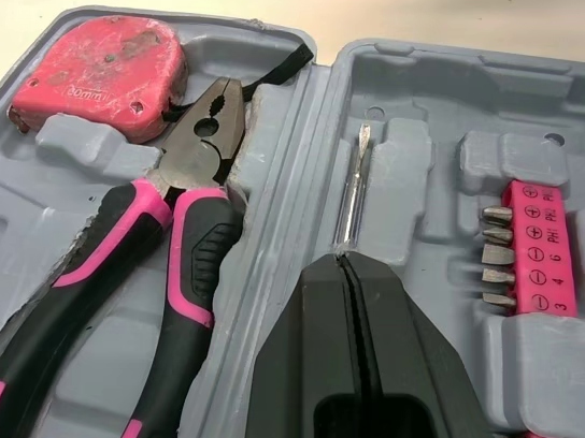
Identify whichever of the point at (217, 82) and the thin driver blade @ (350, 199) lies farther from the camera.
the point at (217, 82)
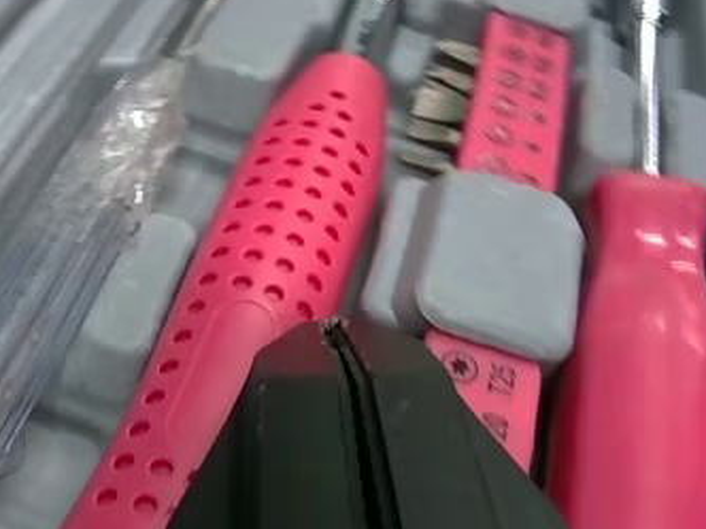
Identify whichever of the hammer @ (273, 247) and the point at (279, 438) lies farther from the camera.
the hammer @ (273, 247)
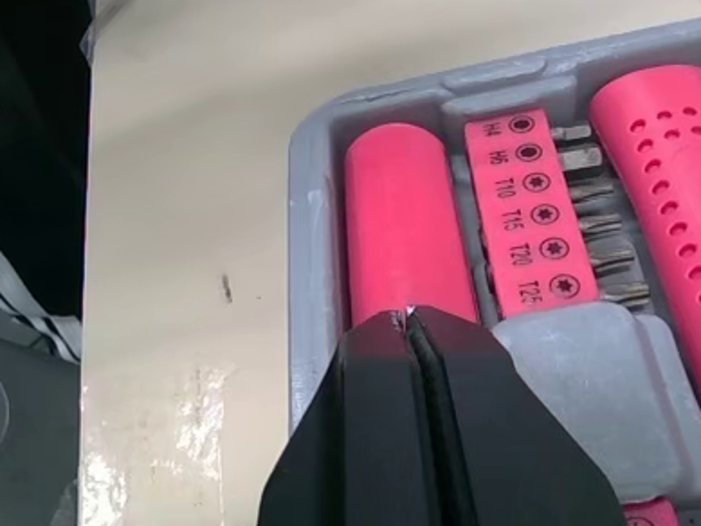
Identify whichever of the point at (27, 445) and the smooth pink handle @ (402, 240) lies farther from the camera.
the point at (27, 445)
